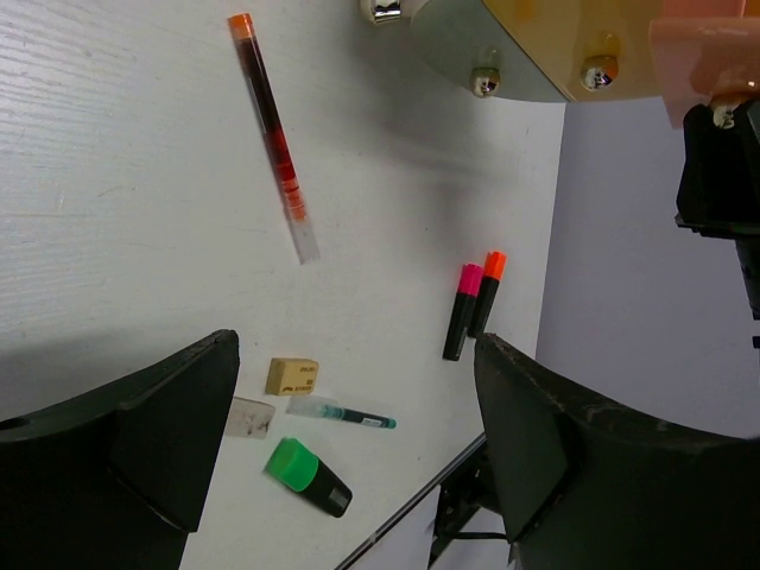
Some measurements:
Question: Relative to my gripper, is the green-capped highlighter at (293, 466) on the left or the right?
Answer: left

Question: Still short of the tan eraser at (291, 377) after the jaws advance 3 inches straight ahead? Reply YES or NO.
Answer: NO.

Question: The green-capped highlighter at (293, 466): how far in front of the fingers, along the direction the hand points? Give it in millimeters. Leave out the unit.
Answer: 21

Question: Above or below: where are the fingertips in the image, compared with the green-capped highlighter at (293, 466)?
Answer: Above.

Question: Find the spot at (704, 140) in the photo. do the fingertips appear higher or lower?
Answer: Lower.

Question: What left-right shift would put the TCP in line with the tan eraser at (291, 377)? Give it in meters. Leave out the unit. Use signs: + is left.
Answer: +0.045

